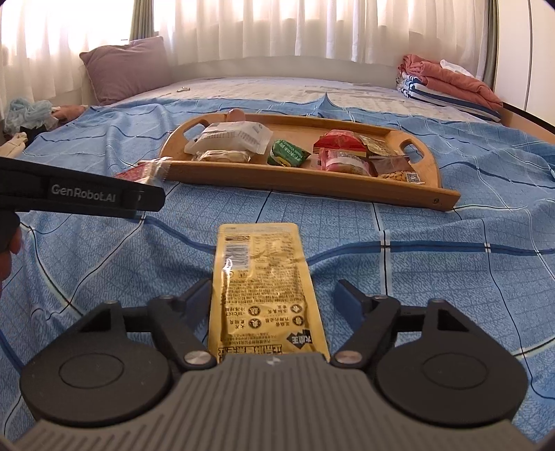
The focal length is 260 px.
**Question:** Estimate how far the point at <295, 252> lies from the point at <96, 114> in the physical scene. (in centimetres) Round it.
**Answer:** roughly 102 centimetres

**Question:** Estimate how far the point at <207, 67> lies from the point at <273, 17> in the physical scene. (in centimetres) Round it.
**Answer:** roughly 56 centimetres

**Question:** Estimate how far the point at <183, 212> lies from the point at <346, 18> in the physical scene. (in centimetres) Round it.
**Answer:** roughly 156 centimetres

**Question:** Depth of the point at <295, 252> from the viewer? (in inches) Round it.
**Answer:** roughly 7 inches

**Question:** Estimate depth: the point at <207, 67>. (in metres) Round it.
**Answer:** roughly 1.48 metres

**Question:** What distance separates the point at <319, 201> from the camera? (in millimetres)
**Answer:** roughly 254 millimetres

